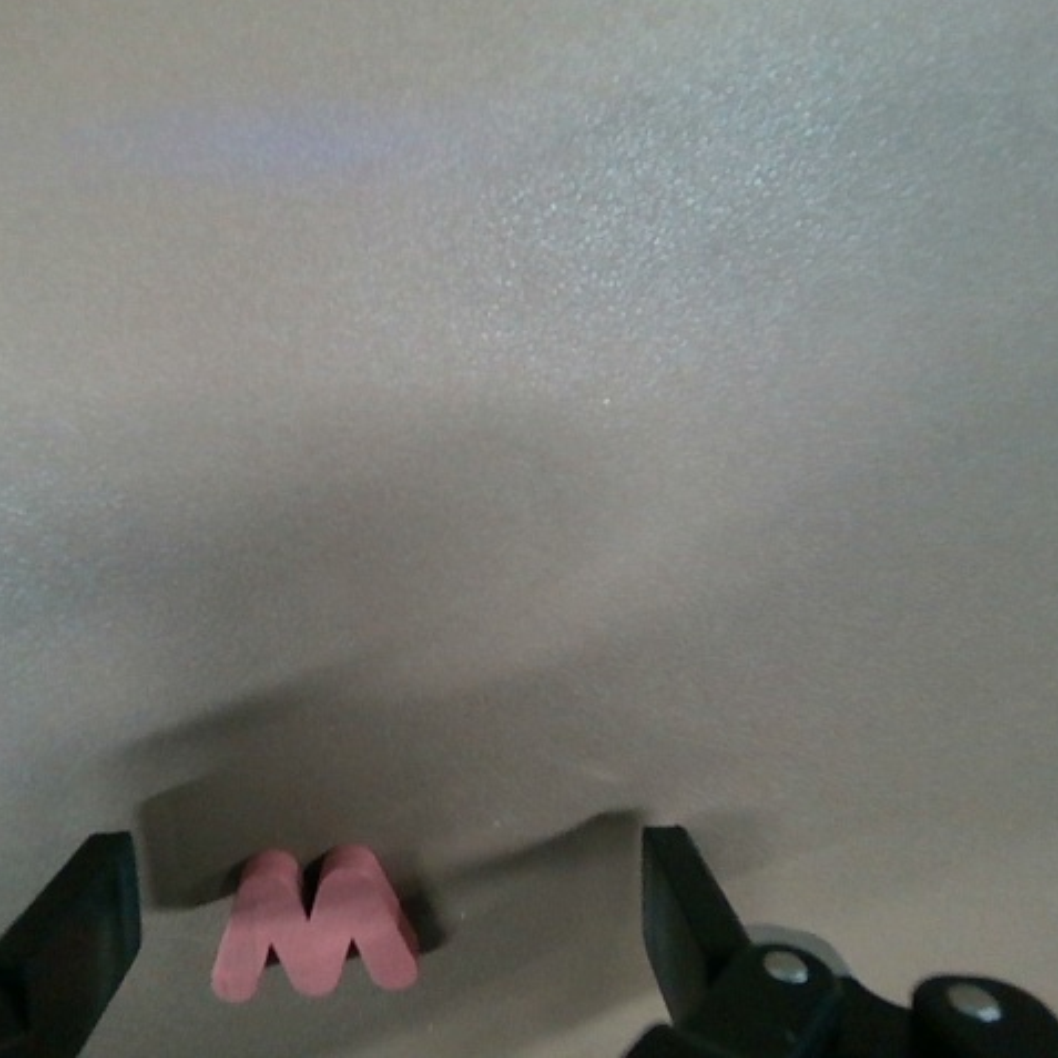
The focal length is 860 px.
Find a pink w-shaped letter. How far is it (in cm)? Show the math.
Position in the image: (316, 921)
Opposite edges: (227, 929), (404, 915)
Size in pixels = sqrt((404 - 227)**2 + (929 - 915)**2) = 178 px
Real size ~ 3.0 cm
Depth = focal length * real size / size in pixels = 860 * 3.0 / 178 = 14.5 cm
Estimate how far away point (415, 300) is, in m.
0.138
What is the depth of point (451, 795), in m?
0.151
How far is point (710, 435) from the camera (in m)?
0.143
